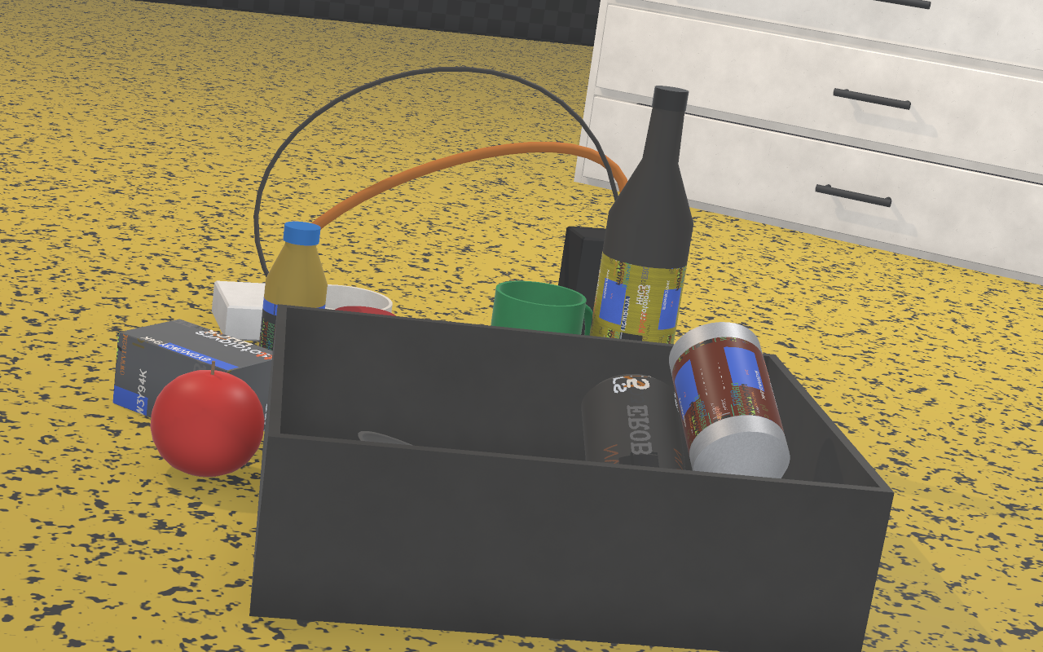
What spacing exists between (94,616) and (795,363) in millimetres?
967

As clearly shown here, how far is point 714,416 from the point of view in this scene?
116.5 centimetres

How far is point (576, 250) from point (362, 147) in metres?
1.02

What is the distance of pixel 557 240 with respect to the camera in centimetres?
225.3

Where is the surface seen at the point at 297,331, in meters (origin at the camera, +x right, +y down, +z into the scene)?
(-0.174, 0.004, 1.338)

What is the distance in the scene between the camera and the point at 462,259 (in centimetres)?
208.0

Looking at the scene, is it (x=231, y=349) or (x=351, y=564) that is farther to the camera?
(x=231, y=349)

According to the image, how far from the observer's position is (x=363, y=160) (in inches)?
102.48

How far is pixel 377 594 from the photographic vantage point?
1.09 metres

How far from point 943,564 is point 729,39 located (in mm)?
1330

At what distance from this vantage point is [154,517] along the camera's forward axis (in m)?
1.21

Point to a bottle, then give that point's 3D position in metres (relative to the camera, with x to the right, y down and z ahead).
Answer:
(648, 236), at (0.109, -0.077, 1.494)

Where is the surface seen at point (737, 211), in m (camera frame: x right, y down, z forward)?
(0.321, -0.170, 2.576)

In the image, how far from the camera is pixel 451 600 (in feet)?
3.60

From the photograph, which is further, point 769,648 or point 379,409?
point 379,409

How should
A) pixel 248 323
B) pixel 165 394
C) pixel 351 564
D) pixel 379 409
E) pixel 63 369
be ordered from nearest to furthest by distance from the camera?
pixel 351 564 < pixel 165 394 < pixel 379 409 < pixel 63 369 < pixel 248 323

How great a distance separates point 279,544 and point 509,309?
1.602ft

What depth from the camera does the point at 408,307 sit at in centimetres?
183.6
